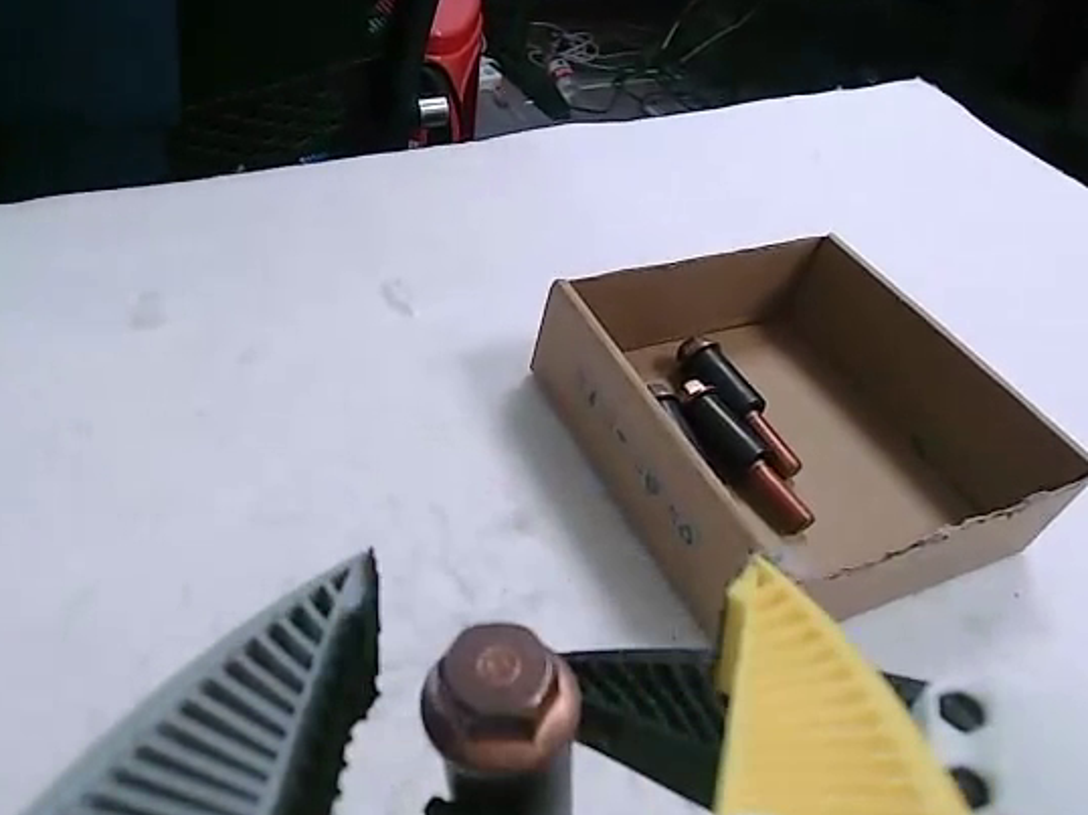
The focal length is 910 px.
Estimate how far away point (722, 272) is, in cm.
40.2
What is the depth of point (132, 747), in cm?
8.7
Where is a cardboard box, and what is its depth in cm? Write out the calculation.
Position in the image: (933, 476)
Edge pixels: (704, 257), (923, 587)
Span in the image = sqrt((923 - 704)**2 + (587 - 257)**2) = 396 px
True span ~ 15.6 cm
Depth = focal length * true span / span in the image = 910 * 15.6 / 396 = 35.8 cm
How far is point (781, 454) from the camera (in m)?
0.362
